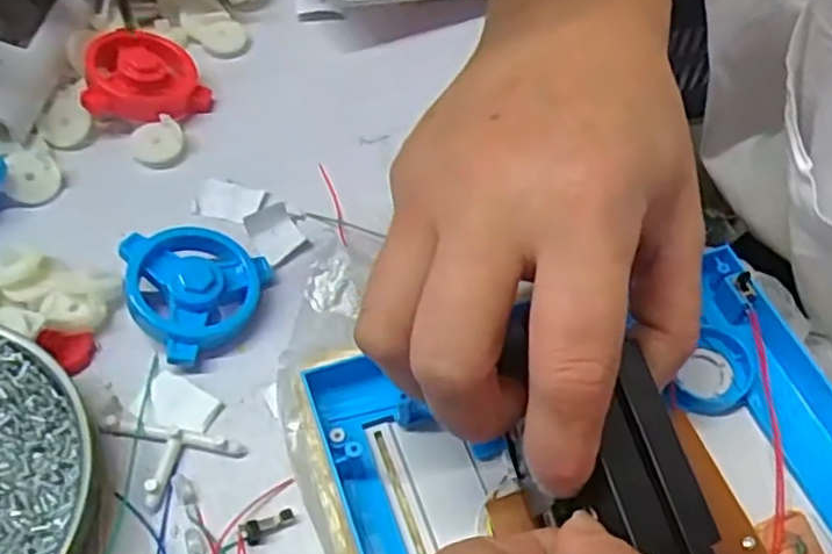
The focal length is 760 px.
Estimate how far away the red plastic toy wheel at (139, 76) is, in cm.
35.8
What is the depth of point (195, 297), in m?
0.29
